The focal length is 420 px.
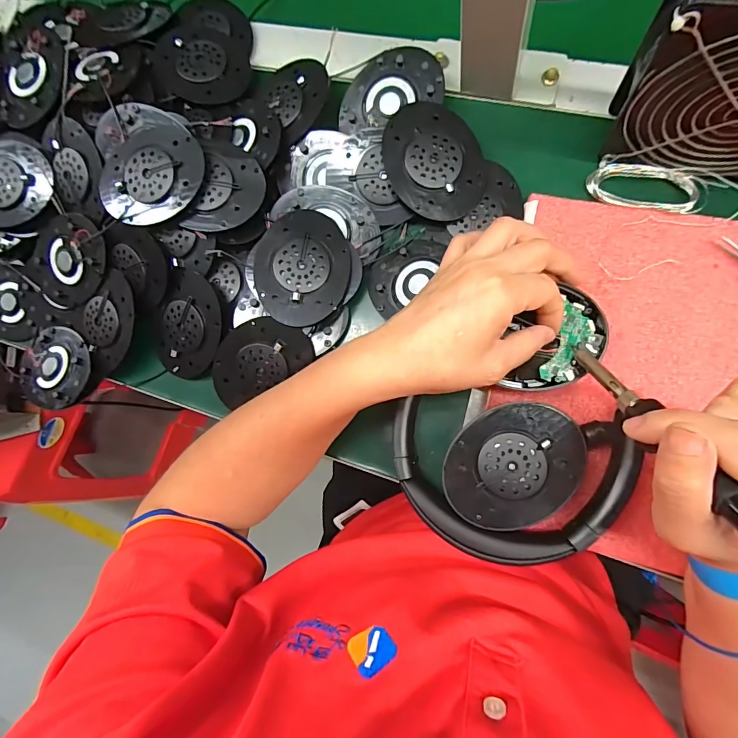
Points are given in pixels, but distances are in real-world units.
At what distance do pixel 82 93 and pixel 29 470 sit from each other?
646 mm

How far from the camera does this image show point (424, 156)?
0.996 ft

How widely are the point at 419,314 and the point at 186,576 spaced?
0.203 metres

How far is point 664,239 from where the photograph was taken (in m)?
0.282

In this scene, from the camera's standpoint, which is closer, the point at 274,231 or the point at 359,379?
the point at 359,379

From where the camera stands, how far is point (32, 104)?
13.63 inches

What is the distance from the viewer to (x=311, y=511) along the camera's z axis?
0.579m

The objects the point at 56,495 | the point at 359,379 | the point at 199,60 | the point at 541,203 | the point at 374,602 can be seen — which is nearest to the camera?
the point at 359,379

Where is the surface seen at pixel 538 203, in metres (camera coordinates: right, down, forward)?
(0.122, -0.119, 0.301)

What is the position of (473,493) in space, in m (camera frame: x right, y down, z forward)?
(0.067, 0.081, 0.269)

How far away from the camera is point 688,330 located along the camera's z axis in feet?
0.903

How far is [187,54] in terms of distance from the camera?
0.349 meters

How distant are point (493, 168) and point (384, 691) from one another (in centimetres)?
33.8

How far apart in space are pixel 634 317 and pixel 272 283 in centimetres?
25.3

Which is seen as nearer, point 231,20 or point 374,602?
point 374,602

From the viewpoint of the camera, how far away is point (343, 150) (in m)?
0.323

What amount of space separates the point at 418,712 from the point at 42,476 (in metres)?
0.803

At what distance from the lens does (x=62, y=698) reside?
0.183 metres

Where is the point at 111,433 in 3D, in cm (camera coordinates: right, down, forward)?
(-70.2, 17.8, 114.7)

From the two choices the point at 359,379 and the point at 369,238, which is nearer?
the point at 359,379

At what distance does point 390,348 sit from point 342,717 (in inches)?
7.21

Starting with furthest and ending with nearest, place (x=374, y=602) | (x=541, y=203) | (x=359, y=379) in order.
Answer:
(x=541, y=203), (x=374, y=602), (x=359, y=379)

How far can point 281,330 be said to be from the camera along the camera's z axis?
0.309 meters
